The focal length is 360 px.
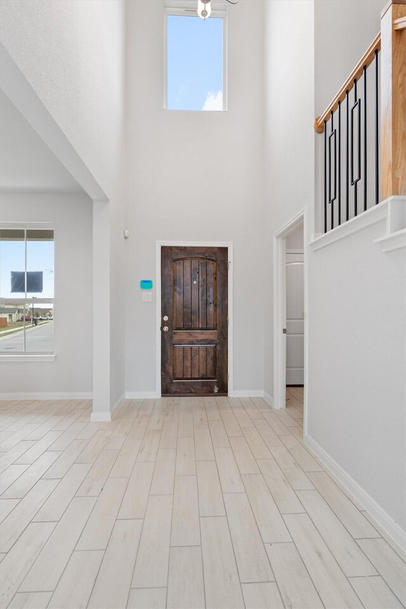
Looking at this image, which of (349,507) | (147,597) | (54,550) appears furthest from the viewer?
(349,507)

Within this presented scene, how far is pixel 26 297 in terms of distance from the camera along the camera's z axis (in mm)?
4723

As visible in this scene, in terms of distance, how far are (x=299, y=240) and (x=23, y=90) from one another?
14.5ft

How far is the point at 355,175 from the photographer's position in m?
2.93

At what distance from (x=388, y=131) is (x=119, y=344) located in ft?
11.5

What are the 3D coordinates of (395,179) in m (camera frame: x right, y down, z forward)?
(1.02, -0.66, 1.91)

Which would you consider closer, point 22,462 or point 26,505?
point 26,505

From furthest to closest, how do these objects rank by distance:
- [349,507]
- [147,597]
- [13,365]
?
[13,365] > [349,507] > [147,597]

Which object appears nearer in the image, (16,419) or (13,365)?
(16,419)

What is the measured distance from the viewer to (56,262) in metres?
4.68

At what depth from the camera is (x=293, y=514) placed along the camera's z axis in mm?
2062

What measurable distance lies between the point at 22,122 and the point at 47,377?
3.07m

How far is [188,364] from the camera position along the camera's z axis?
4.86 metres

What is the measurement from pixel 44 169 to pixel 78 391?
2.73m

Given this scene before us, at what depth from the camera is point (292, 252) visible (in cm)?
553

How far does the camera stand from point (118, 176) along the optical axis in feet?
14.1

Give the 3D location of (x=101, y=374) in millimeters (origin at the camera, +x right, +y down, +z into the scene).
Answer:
(-1093, 752, 3846)

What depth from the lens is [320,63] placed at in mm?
3041

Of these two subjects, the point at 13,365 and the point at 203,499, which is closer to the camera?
the point at 203,499

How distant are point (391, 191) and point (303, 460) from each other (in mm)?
2044

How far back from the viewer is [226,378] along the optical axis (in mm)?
4871

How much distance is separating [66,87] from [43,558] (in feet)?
8.98

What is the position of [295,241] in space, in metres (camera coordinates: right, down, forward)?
(1.42, -0.97, 5.52)
